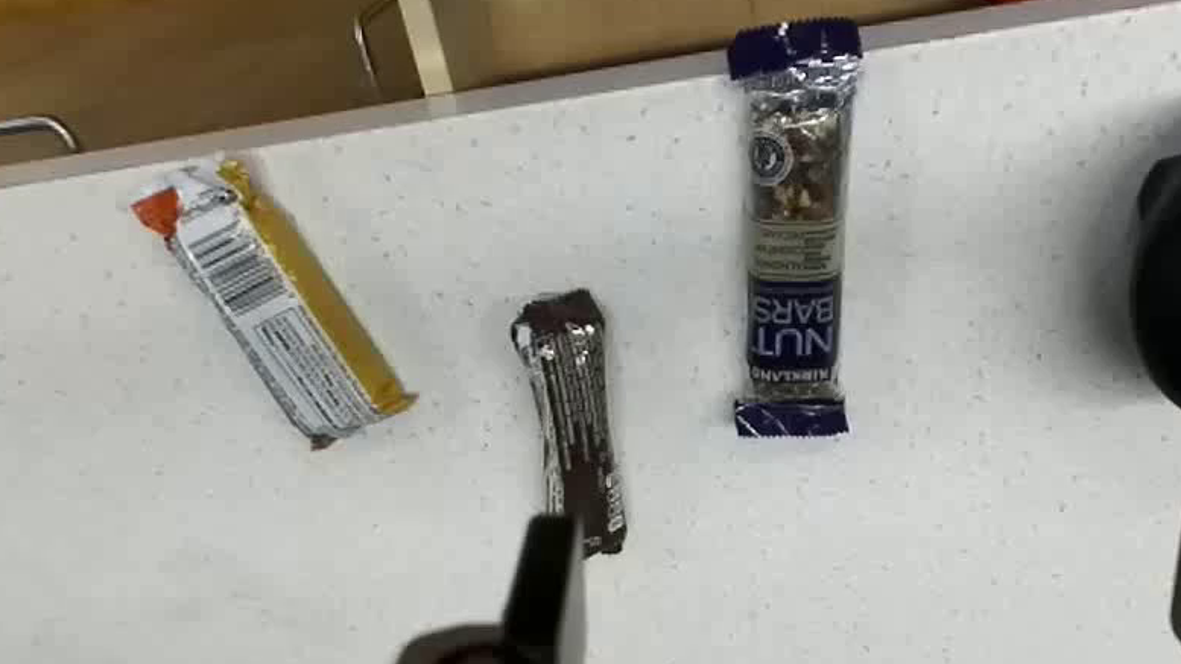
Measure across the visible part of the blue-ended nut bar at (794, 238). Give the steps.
True size ≈ 15.8 cm
Opposite edges: (794, 22), (794, 436)
Size in the image = 436 − 22 = 414 px
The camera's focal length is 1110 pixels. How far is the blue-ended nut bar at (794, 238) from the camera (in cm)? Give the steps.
Distance from the camera = focal length × true size / size in the image = 1110 × 15.8 / 414 = 42.4 cm
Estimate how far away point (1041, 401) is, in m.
0.457
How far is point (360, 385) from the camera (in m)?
0.445
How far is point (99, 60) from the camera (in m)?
0.859
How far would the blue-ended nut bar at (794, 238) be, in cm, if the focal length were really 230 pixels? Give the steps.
Distance from the camera = focal length × true size / size in the image = 230 × 15.8 / 414 = 8.8 cm
